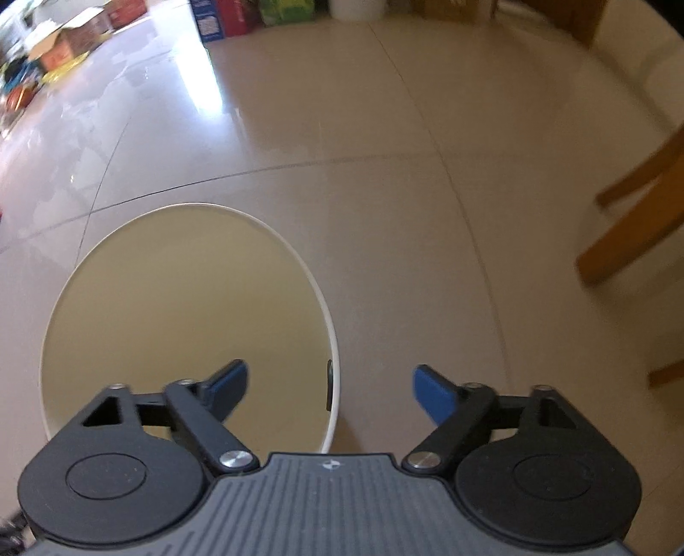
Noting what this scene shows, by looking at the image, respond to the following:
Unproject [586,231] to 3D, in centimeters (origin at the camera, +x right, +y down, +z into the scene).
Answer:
(49.3, -12.5, 47.3)

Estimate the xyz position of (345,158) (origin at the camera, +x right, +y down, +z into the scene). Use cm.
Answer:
(2.1, -22.9, 50.9)

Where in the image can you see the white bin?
[324, 317]

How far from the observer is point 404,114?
55.8 centimetres

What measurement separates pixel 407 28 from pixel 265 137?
2.238 ft

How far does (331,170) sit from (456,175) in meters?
0.217

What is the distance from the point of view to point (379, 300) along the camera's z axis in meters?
0.421

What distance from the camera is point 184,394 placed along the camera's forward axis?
3.31 inches

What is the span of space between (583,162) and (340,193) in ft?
1.987

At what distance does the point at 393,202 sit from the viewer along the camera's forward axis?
47.9 cm

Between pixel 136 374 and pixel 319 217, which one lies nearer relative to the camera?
pixel 136 374

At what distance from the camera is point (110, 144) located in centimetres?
54.8

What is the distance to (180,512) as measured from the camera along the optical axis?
1.56 inches

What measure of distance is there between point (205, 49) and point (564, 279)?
3.504 feet

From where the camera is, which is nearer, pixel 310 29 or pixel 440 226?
pixel 440 226

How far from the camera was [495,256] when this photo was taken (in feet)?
1.471

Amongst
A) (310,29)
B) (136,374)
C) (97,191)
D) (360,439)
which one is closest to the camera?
(136,374)

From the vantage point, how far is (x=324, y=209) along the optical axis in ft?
1.548
